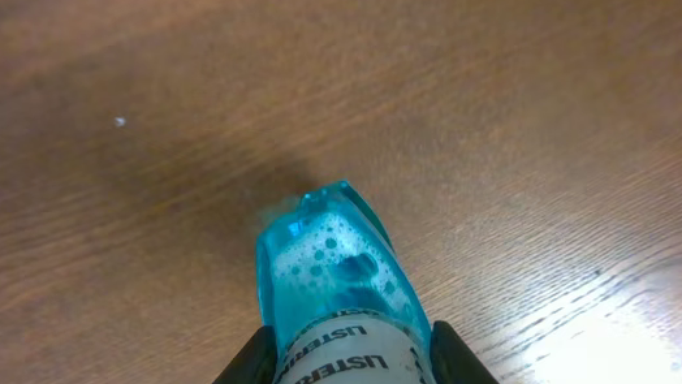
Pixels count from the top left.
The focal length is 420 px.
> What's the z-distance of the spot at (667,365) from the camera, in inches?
10.3 in
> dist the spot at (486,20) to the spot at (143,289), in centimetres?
25.9 cm
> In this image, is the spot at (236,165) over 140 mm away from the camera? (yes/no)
yes
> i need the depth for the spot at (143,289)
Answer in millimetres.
232 mm
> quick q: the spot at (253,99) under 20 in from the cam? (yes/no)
yes
